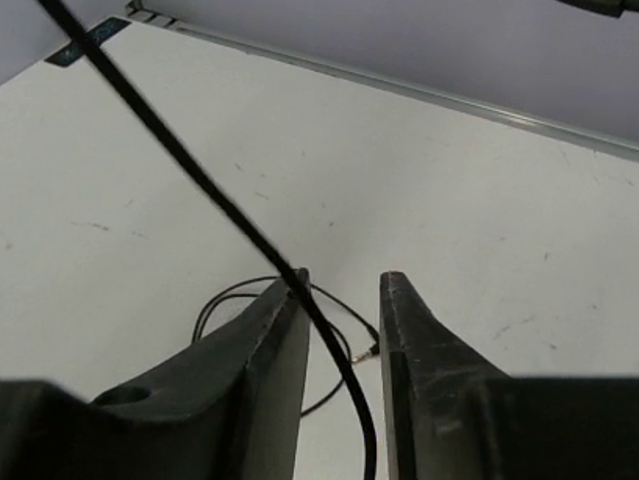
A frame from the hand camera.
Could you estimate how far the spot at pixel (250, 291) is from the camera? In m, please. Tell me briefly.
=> In this image, the depth of the spot at pixel (250, 291) is roughly 0.466 m.
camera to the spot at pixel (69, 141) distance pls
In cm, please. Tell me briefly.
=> Looking through the camera, the spot at pixel (69, 141) is about 59.1 cm away.
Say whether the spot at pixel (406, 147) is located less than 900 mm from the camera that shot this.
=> yes
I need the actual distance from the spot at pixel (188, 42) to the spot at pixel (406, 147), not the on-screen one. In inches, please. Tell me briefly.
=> Between the spot at pixel (188, 42) and the spot at pixel (406, 147), the distance is 11.8 in.
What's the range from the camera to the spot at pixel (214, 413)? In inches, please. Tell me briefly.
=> The spot at pixel (214, 413) lies at roughly 2.8 in from the camera.
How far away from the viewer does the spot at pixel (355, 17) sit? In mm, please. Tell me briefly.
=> The distance from the camera to the spot at pixel (355, 17) is 663 mm.
